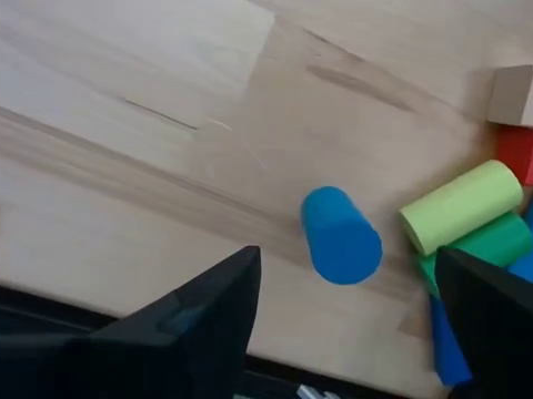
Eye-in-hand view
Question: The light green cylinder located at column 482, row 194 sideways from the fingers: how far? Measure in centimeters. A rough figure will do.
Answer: 8 centimeters to the right, approximately.

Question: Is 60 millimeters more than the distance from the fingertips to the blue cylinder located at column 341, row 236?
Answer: yes

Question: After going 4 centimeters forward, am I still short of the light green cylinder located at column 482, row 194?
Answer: yes

